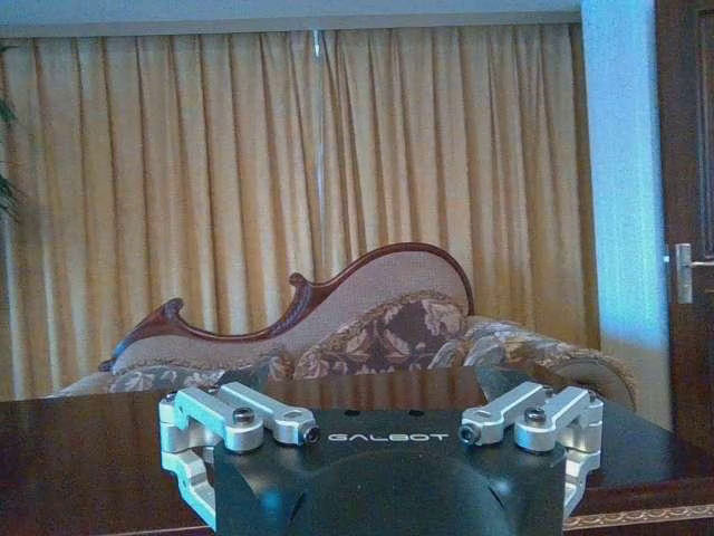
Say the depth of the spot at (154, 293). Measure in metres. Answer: 2.46
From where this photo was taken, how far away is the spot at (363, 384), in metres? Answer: 0.78
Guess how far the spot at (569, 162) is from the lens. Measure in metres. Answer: 2.58
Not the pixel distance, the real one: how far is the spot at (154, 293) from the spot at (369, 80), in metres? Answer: 1.74
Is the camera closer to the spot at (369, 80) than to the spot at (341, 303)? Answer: No.
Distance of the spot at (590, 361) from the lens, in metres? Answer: 1.16
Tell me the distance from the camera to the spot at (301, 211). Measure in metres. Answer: 2.46
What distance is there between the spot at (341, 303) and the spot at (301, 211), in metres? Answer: 0.74
